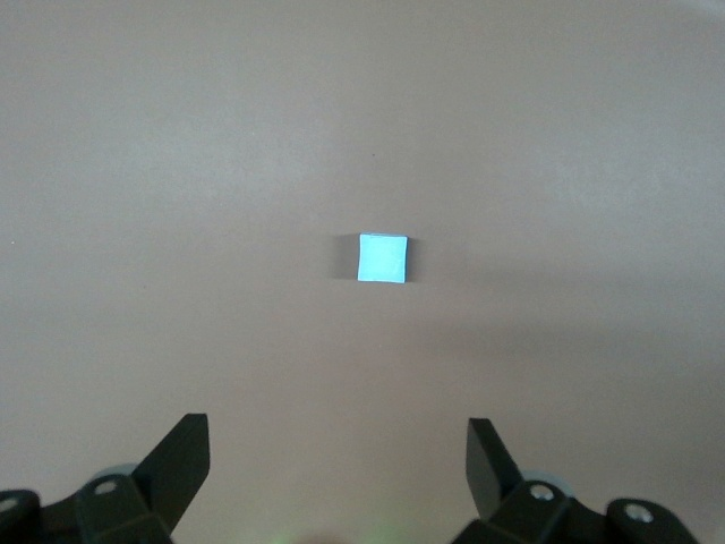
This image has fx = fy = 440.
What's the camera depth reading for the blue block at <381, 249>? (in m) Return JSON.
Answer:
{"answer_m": 0.557}
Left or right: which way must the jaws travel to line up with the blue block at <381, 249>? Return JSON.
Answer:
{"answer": "right"}
